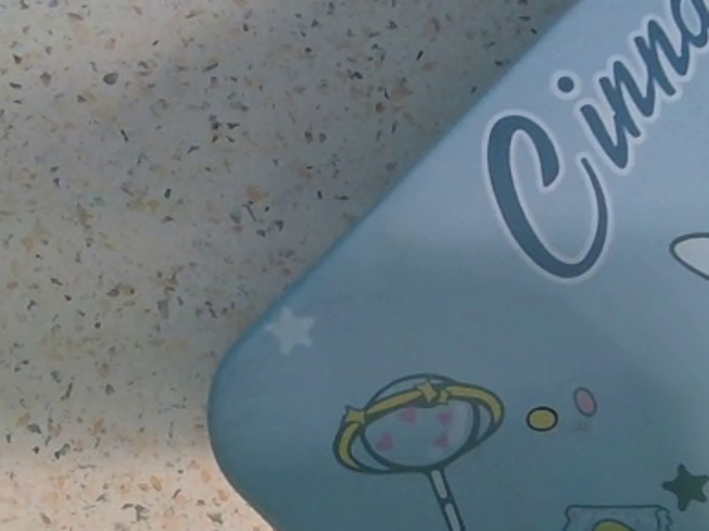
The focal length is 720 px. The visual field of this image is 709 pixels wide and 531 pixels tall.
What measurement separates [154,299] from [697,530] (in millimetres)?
116

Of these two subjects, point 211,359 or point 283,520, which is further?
point 211,359

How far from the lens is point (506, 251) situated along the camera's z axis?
0.317 ft

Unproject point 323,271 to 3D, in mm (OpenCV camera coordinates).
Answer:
(-4, 1, 92)

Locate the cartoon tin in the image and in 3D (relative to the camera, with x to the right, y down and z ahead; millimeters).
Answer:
(552,341), at (26, 10, 96)

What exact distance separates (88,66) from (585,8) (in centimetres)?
11.7

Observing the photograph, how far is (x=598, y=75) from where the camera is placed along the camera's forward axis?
10.2 cm

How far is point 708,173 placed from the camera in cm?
10.3

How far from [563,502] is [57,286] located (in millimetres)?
119

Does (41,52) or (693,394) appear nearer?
(693,394)

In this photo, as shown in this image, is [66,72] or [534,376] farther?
[66,72]

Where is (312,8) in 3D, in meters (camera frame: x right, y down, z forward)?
(-0.011, -0.063, 0.181)

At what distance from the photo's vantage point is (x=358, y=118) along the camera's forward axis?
0.584 feet

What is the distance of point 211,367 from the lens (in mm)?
162

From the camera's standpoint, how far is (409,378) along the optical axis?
9.3 cm

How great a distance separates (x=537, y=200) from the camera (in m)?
0.098

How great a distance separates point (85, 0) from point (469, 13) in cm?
9.5

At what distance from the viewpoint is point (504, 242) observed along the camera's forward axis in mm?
97
